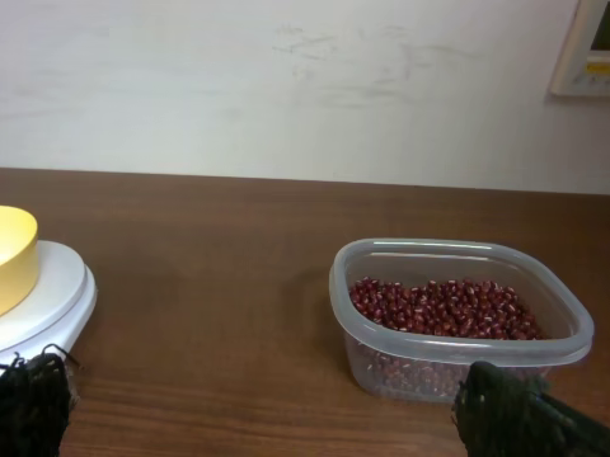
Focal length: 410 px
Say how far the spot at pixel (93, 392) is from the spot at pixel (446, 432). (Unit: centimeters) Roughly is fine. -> 24cm.
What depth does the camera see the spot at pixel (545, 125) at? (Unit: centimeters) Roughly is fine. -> 59cm.
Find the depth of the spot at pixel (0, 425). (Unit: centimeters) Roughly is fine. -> 7cm.
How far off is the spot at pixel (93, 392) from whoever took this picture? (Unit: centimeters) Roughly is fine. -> 28cm.
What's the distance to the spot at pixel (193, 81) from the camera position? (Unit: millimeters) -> 551mm.
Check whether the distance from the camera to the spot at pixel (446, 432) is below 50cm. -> Yes.
